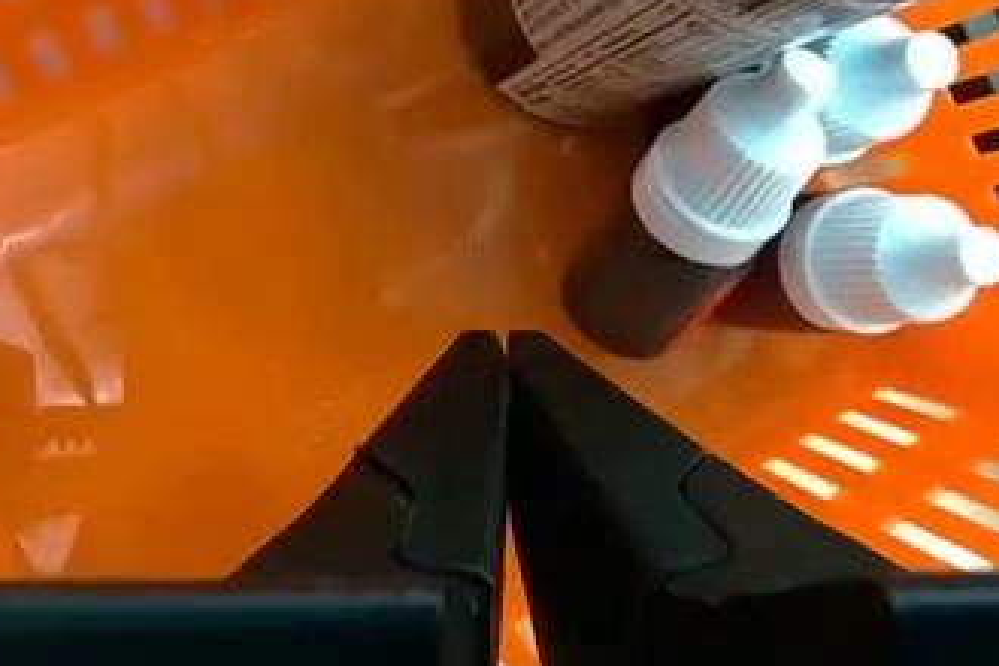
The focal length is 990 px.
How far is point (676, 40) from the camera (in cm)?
9.9
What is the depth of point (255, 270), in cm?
13.7
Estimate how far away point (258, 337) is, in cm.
13.7
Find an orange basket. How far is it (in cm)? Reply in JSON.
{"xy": [7, 83], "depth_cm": 11.9}
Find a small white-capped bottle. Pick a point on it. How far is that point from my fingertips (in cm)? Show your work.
Where the fingertips would meet: pixel (527, 384), depth ≈ 10.9 cm
Small white-capped bottle: pixel (891, 261), depth ≈ 11.1 cm
Forward = object depth - fingertip depth = 11.1 - 10.9 = 0.2 cm
Right of the fingertips ≈ 4.1 cm
Down from the fingertips ≈ -1.3 cm
Straight-line distance = √(forward² + right² + down²) = √(0.2² + 4.1² + (-1.3)²) = 4.3 cm
